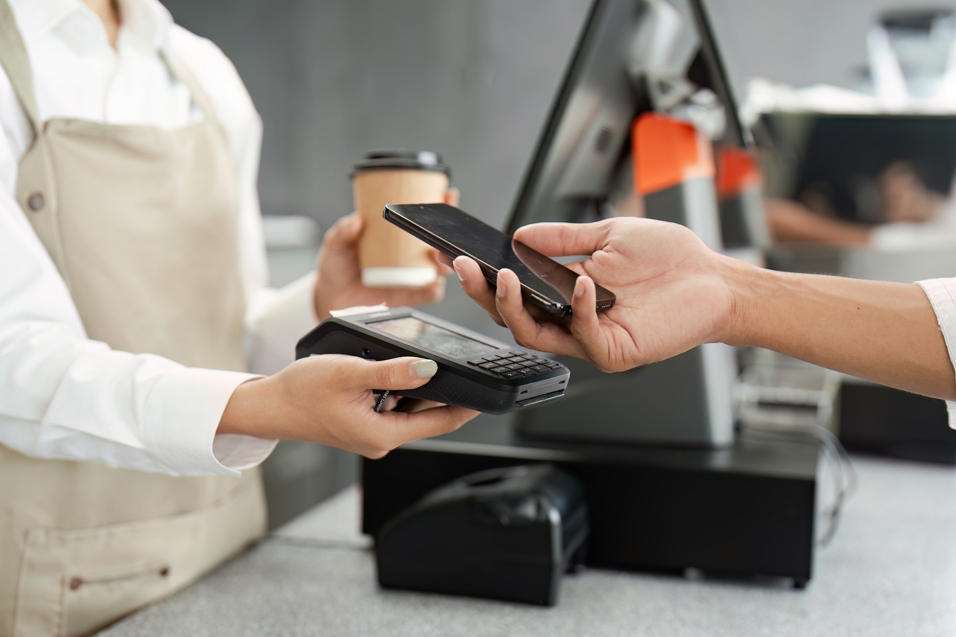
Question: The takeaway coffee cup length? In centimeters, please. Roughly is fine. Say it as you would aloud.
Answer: eleven centimetres

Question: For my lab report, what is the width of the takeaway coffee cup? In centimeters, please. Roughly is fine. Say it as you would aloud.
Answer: seven centimetres

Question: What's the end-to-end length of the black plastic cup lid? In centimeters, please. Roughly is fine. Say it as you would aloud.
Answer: seven centimetres

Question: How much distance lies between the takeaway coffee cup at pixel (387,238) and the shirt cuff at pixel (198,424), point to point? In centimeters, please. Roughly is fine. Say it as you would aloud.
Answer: twenty-two centimetres

